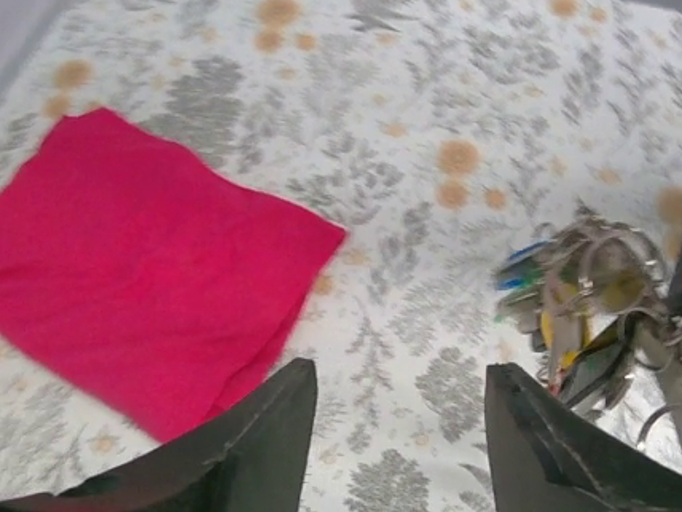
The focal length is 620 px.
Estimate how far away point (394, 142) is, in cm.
58.4
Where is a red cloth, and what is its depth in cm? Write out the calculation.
Position in the image: (150, 279)
Edge pixels: (55, 371), (195, 155)
Size in the image = √((195 − 55)² + (371 − 155)²) = 257 px
Physical size ≈ 21.9 cm
Distance = focal length × physical size / size in the image = 620 × 21.9 / 257 = 52.8 cm
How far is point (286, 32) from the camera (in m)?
0.641
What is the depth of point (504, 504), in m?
0.122
